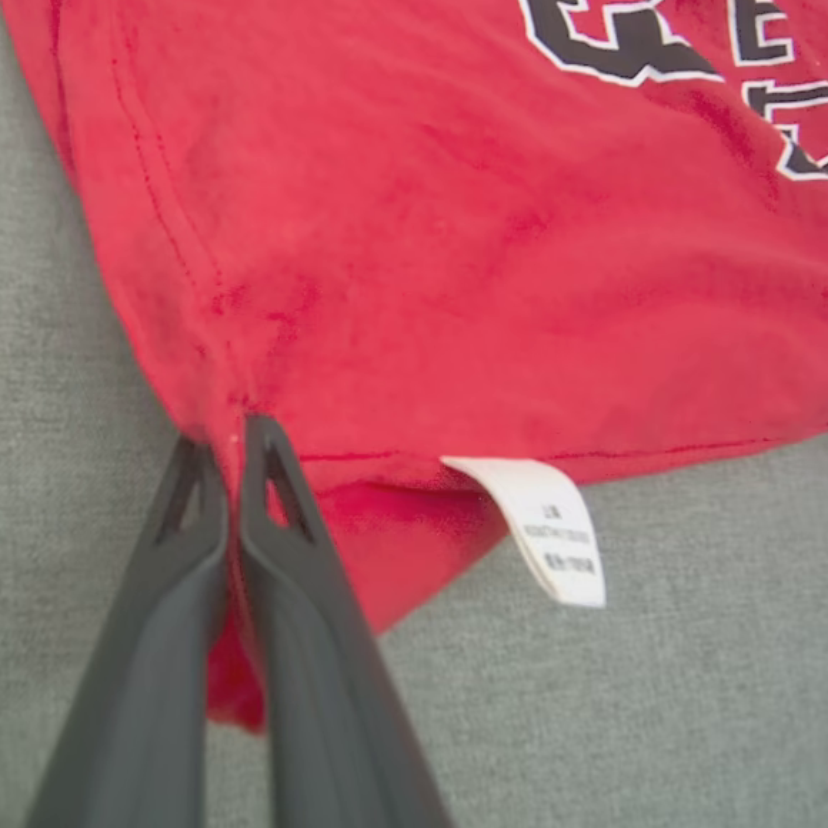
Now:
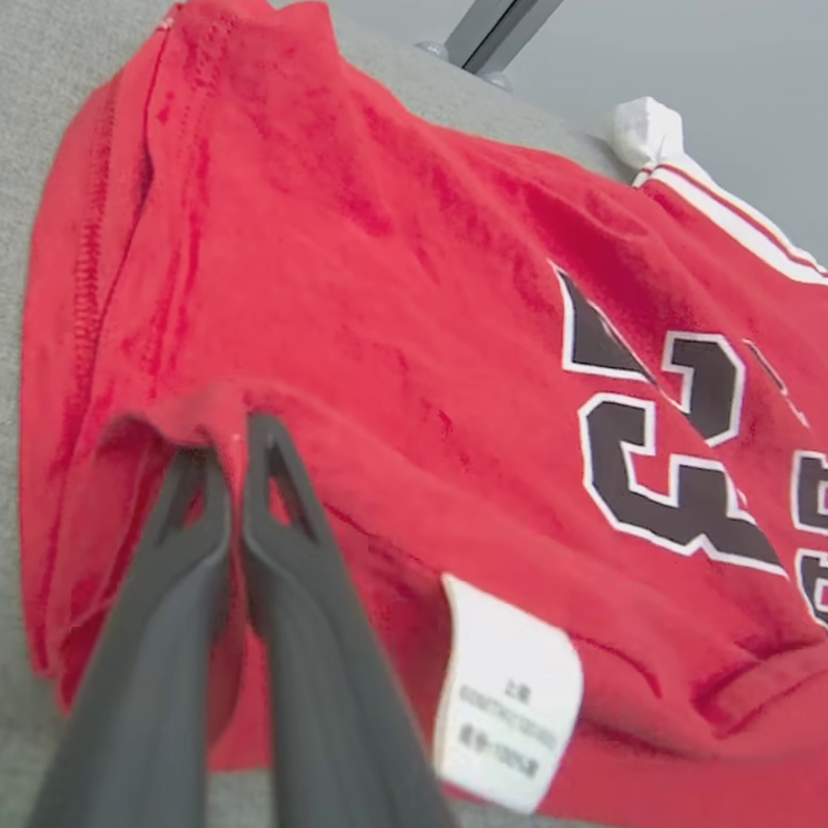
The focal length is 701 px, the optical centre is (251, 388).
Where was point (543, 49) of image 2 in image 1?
out of view
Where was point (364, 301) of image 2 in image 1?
out of view
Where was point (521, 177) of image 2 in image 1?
out of view
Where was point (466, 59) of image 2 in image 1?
out of view
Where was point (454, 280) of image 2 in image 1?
out of view
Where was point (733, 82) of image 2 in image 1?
out of view
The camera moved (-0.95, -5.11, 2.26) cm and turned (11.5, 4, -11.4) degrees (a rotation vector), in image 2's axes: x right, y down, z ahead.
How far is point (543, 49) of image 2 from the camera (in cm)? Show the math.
Same point in image 1: out of view, so can't triangulate
Depth: about 60.5 cm
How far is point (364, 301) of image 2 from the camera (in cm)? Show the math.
Same point in image 1: out of view, so can't triangulate
Depth: about 19.7 cm
